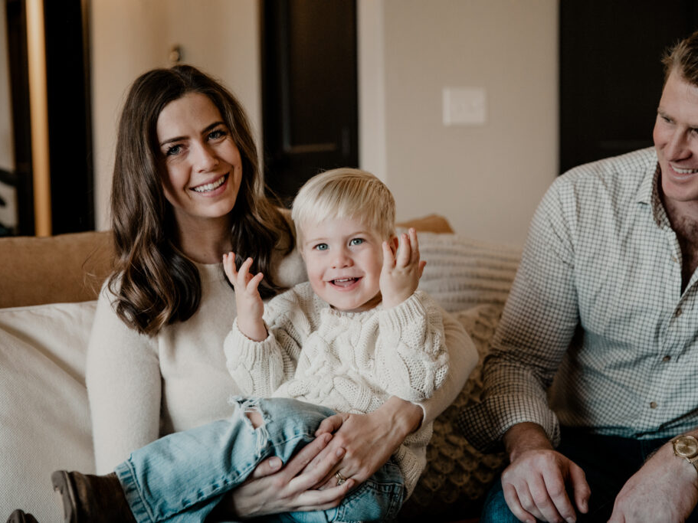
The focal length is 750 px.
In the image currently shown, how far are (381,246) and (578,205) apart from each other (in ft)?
1.58

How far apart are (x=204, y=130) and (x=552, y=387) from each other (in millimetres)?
1018

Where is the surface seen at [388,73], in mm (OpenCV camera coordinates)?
(154, -727, 2873)

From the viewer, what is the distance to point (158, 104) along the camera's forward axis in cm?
149

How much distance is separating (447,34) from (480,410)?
5.93 ft

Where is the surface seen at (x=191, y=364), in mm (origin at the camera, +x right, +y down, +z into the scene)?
(-323, 211, 1523)

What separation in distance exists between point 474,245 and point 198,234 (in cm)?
85

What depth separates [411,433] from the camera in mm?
1395

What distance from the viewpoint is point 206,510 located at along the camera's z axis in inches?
48.4

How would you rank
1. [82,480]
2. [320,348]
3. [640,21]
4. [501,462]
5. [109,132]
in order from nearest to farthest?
1. [82,480]
2. [320,348]
3. [501,462]
4. [640,21]
5. [109,132]

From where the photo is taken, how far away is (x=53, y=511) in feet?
4.65

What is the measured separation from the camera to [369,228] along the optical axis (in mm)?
1390

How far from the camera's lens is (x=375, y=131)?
2973 mm

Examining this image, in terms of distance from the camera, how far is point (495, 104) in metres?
3.03

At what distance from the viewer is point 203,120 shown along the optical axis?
152cm

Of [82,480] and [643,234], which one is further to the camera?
[643,234]

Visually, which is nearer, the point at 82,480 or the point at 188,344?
the point at 82,480

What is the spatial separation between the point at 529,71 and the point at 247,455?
2326 mm

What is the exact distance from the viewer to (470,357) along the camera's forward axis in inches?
62.3

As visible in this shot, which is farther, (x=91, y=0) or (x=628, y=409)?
(x=91, y=0)

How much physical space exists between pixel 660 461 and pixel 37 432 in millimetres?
1175

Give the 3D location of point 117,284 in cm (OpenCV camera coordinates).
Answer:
(-47, 5, 151)

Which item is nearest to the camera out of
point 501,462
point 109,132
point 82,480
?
point 82,480
